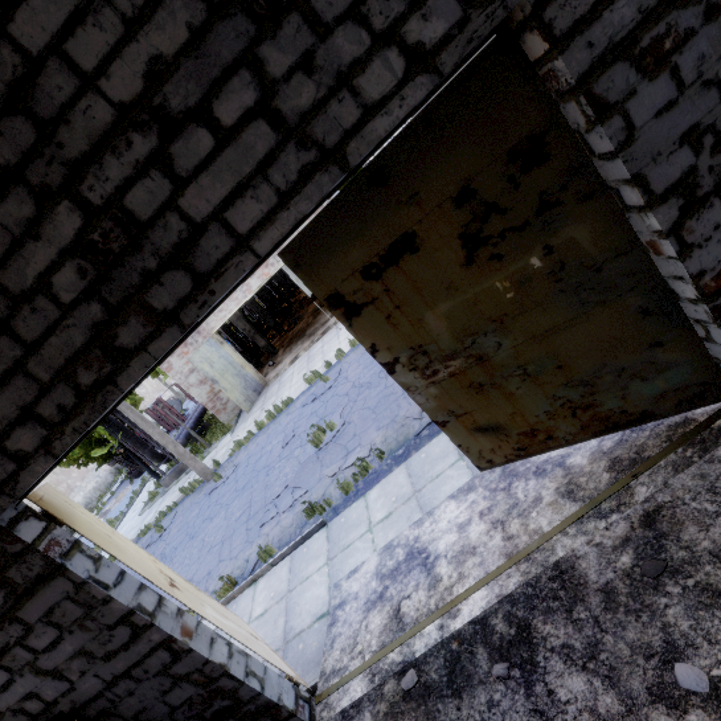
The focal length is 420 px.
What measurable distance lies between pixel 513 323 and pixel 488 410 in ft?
4.06

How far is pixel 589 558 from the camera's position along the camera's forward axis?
392 centimetres

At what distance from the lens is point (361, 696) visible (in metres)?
4.46

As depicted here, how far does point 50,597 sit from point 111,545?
0.86 m

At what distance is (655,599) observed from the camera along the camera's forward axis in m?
3.32

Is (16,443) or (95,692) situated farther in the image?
(95,692)

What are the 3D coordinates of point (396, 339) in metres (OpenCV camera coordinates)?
(0.40, -0.23, 4.85)

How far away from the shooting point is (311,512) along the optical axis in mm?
8897

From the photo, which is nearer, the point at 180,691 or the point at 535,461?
the point at 180,691

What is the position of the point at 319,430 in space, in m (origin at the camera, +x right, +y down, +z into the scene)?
(-1.14, 1.95, 11.59)

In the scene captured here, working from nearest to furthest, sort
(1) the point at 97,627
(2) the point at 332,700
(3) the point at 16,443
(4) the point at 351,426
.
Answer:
(3) the point at 16,443
(1) the point at 97,627
(2) the point at 332,700
(4) the point at 351,426

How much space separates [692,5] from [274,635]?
28.5 ft

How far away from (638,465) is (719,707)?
6.76 ft

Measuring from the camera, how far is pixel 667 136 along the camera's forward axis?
3.04 metres

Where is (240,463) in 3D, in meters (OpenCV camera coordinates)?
(-4.54, 3.90, 15.70)

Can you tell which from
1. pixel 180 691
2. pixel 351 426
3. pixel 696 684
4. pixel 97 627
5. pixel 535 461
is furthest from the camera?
pixel 351 426

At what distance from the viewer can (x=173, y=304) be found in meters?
3.06

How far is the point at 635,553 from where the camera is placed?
368 cm

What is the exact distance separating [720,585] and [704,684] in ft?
2.30

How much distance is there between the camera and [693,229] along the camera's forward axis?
10.7ft

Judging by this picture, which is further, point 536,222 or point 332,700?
point 332,700

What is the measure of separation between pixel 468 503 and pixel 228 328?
3033 cm

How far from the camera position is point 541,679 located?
345 cm
